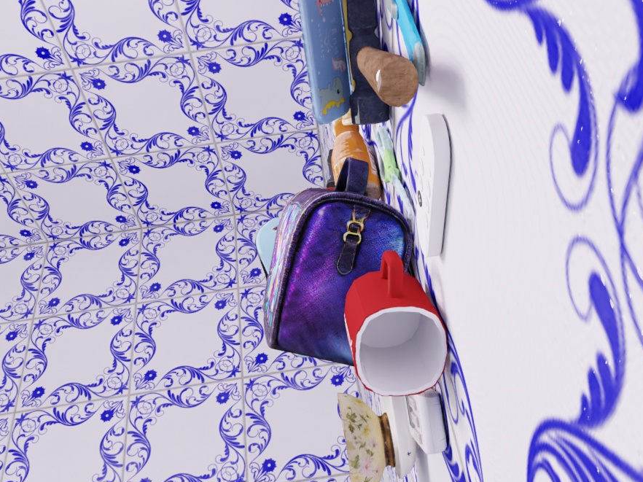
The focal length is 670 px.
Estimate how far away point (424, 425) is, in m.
0.68
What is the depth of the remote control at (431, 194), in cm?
49.6
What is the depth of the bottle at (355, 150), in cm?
92.2
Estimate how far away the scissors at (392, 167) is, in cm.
69.5
